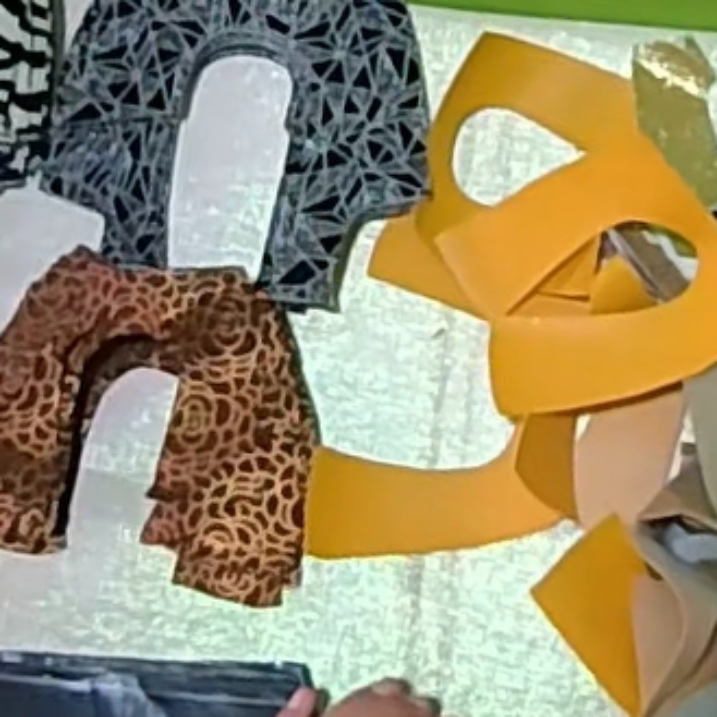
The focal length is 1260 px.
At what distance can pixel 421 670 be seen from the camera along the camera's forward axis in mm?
604

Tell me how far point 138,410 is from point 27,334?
0.07 m

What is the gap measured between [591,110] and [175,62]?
221mm

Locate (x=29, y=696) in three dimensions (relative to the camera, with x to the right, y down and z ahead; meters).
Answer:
(-0.144, 0.147, 0.578)

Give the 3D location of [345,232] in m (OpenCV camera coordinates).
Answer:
(-0.006, -0.062, 0.620)

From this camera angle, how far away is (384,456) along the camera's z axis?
62.7 centimetres

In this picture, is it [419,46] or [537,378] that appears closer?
[537,378]

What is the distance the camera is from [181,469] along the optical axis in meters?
0.60

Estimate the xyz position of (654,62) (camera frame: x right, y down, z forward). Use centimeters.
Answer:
(15.7, -15.7, 65.1)

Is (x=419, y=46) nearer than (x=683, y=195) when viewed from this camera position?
No

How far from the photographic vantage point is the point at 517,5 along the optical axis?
667 millimetres

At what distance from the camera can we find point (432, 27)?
0.68 meters

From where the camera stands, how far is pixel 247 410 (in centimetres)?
60.5

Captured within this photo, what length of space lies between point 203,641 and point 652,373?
0.24 m

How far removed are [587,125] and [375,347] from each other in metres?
0.16

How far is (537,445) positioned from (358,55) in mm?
224

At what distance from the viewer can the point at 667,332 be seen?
22.77 inches

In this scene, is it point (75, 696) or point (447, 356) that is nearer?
point (75, 696)

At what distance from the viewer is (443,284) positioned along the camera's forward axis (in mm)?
633

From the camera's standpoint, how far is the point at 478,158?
0.66 meters
